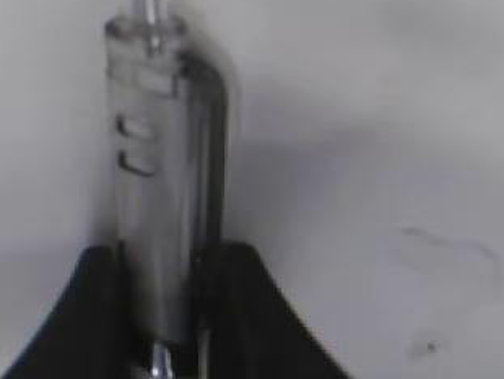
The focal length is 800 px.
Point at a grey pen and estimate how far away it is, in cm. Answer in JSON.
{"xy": [165, 87], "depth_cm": 10.2}
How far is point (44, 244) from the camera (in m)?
0.125
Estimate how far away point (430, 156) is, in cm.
11.4
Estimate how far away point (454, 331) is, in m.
0.125
